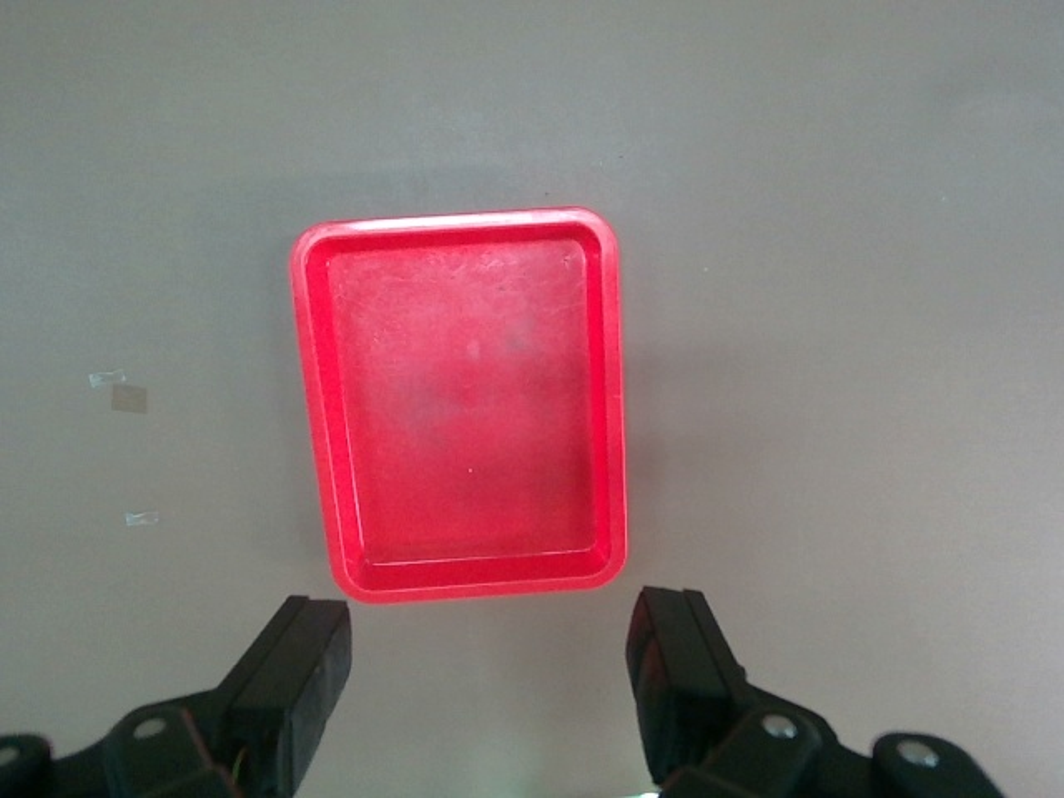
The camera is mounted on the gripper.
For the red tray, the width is 261 millimetres.
